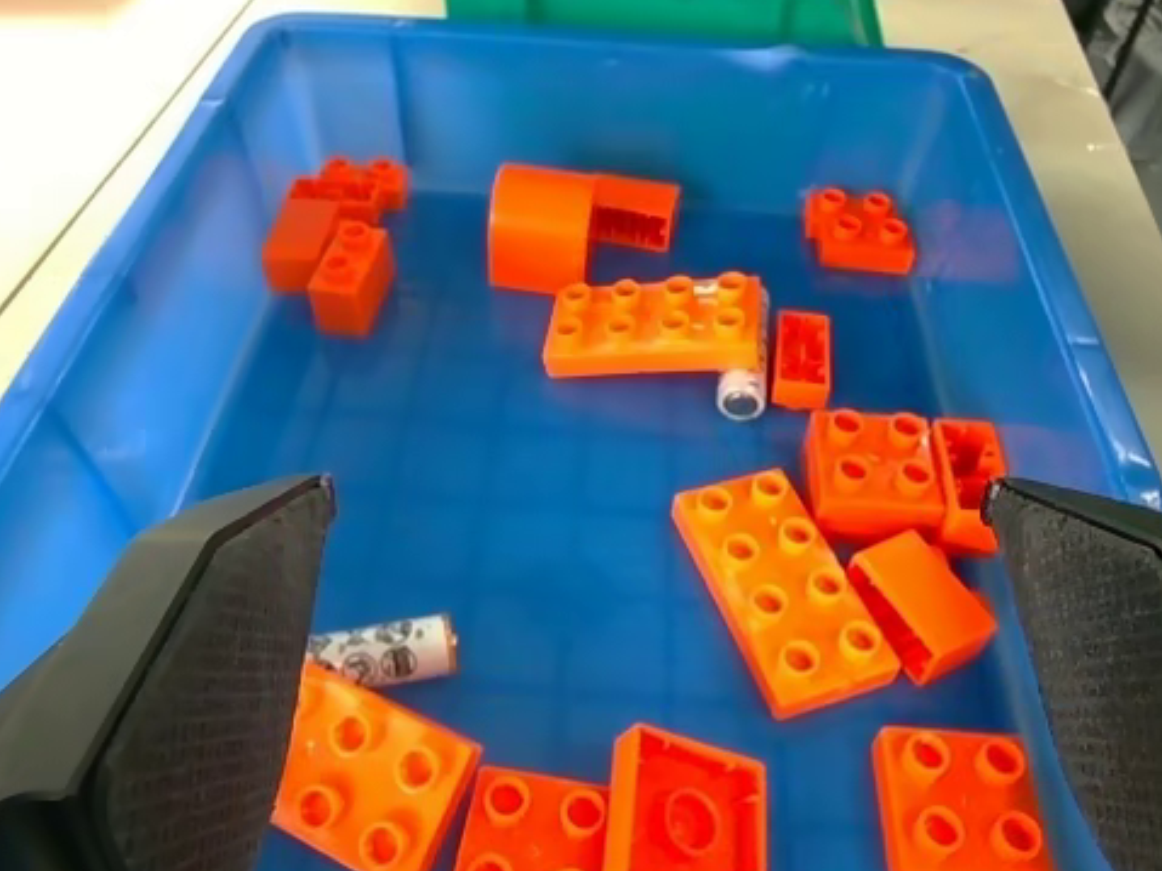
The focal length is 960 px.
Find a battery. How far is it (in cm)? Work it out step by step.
Position in the image: (396, 651)
Edges: (322, 664), (454, 643)
Span in pixels = √((454 − 322)² + (664 − 643)²) = 134 px
Physical span ≈ 2.8 cm
Distance = focal length × physical span / span in pixels = 960 × 2.8 / 134 = 20.1 cm
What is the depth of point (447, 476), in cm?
24.9
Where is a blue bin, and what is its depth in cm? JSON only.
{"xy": [505, 493], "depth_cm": 24.6}
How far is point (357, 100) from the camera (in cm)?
30.8
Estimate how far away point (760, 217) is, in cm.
32.3
